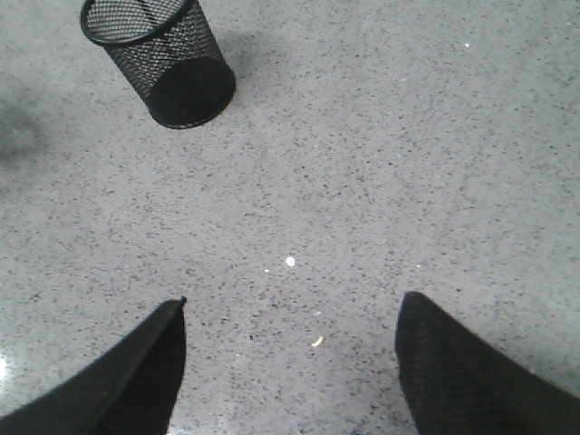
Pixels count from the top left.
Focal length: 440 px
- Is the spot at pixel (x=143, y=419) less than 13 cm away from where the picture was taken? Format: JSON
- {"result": true}
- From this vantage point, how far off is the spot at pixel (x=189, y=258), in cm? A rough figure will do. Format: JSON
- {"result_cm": 32}
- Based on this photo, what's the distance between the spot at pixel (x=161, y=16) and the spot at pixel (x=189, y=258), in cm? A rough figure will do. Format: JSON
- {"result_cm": 21}
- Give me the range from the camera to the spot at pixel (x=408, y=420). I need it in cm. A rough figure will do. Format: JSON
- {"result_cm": 24}
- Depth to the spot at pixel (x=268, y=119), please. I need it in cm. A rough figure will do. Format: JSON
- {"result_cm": 37}
